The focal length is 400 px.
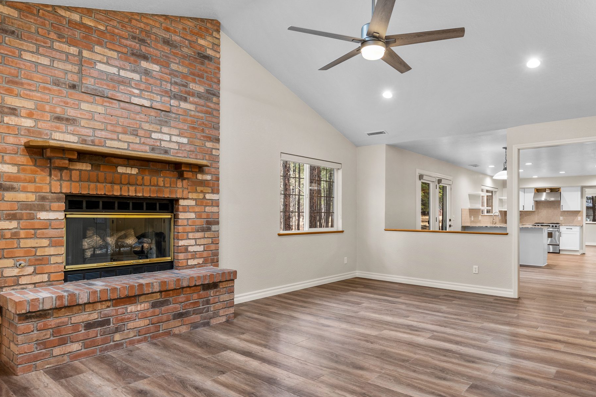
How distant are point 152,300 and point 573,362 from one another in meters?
3.38

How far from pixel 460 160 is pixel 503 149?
1.29m

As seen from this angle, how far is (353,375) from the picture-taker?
8.64 ft

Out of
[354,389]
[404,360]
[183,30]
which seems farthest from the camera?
[183,30]

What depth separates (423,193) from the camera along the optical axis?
315 inches

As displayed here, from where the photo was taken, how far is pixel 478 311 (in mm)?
4271

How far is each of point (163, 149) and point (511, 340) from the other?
3.68m

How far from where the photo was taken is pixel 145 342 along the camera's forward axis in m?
3.45

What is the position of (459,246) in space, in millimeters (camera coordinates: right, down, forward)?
(2327, 697, 5528)

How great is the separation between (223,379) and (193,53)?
3.28 m

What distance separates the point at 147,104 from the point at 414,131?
3.67 m

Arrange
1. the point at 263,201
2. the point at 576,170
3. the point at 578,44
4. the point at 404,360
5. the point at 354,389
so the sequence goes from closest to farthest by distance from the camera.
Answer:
1. the point at 354,389
2. the point at 404,360
3. the point at 578,44
4. the point at 263,201
5. the point at 576,170

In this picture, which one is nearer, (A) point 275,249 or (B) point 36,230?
(B) point 36,230

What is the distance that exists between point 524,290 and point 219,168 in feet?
15.1

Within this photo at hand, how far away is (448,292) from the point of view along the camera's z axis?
540 cm

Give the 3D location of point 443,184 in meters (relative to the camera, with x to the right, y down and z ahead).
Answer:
(3.39, -0.31, 9.01)

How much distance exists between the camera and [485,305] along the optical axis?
4.58 meters

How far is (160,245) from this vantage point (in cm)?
417

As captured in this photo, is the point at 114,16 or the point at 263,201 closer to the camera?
the point at 114,16

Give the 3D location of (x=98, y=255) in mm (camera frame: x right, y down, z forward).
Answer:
(-1763, 521, 3733)

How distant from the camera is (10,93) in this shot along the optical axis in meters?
3.22

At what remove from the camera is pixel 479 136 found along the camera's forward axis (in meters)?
5.86

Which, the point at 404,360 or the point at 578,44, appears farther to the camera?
the point at 578,44
